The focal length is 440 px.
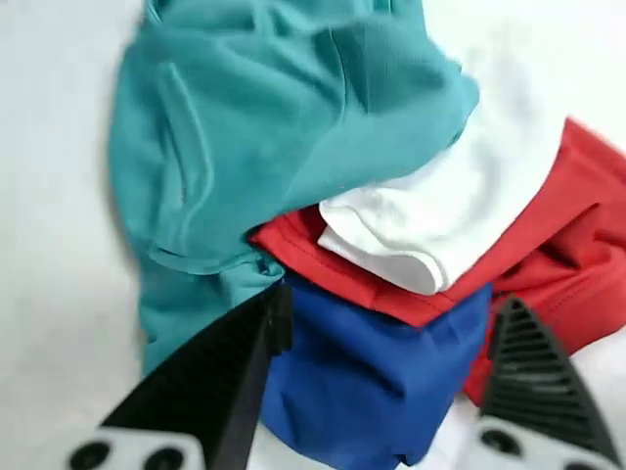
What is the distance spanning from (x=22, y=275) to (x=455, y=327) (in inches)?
10.08

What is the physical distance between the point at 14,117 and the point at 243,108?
0.592 feet

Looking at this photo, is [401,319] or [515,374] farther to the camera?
[401,319]

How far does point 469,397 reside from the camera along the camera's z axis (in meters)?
0.240

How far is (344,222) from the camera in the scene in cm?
21.8

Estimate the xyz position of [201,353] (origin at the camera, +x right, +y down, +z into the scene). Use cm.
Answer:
(-2.5, 2.7, 10.1)

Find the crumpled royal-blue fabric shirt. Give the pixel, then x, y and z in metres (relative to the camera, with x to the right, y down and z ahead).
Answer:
(372, 392), at (0.026, 0.068, 0.191)

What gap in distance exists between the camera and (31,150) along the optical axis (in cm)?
30.3

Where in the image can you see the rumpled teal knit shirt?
(293, 108)

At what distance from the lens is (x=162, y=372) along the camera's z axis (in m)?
0.094

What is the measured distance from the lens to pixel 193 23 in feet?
1.003

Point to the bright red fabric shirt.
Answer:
[587, 215]

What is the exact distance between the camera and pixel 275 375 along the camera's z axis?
219 millimetres

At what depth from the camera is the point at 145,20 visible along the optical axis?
12.75 inches

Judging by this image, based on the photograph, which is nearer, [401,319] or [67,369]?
[401,319]

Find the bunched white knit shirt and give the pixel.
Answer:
[460,206]

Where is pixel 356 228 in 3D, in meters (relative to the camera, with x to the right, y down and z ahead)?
(0.021, -0.003, 0.217)

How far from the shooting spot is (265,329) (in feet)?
0.380

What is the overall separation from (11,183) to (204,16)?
172 millimetres
